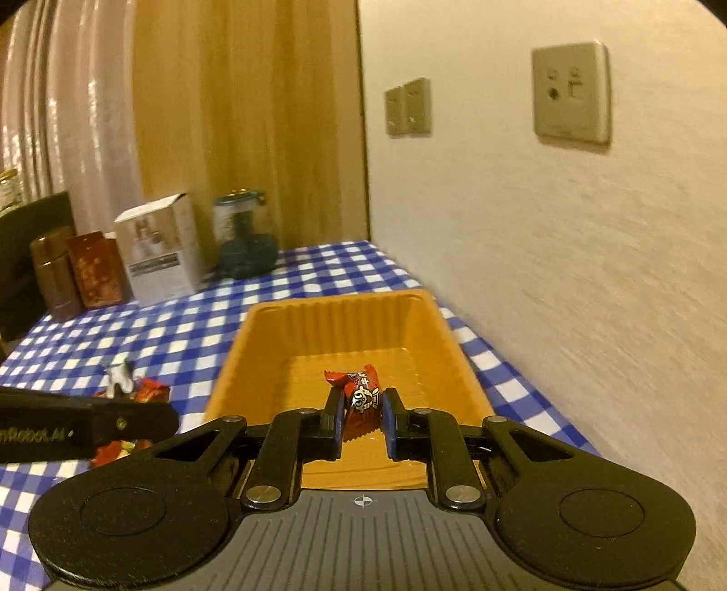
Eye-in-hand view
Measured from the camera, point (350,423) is 12.9 centimeters away.
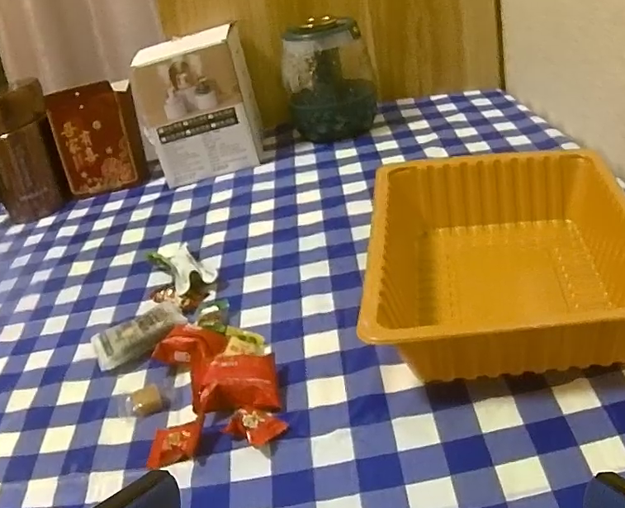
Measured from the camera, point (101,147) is 83.3 centimeters away.
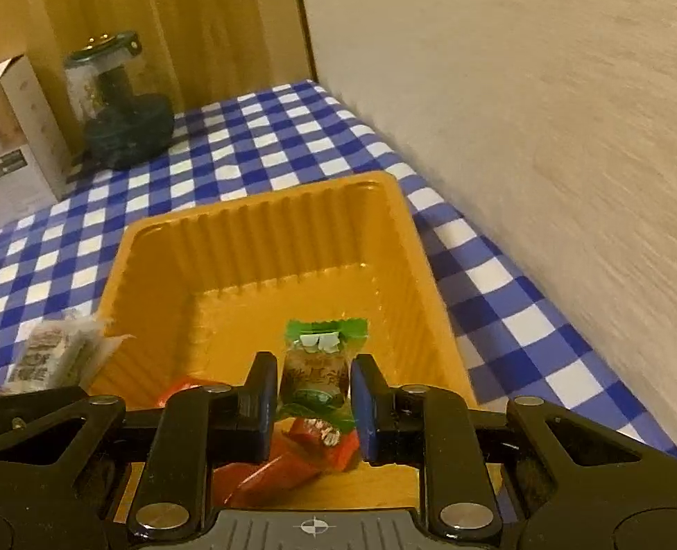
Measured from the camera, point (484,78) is 33.0 centimeters away.
